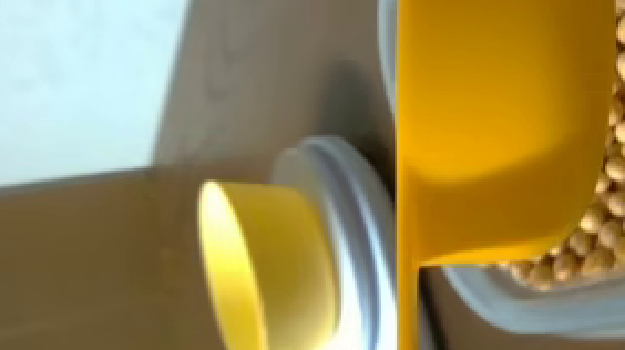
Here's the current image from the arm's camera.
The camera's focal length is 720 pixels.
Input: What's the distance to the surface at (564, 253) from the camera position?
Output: 16.8 cm
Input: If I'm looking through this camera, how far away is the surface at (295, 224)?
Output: 37.6 cm
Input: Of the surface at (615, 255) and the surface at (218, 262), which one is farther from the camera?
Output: the surface at (218, 262)
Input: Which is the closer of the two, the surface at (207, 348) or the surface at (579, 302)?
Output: the surface at (579, 302)
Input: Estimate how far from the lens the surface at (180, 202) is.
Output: 100.3 cm
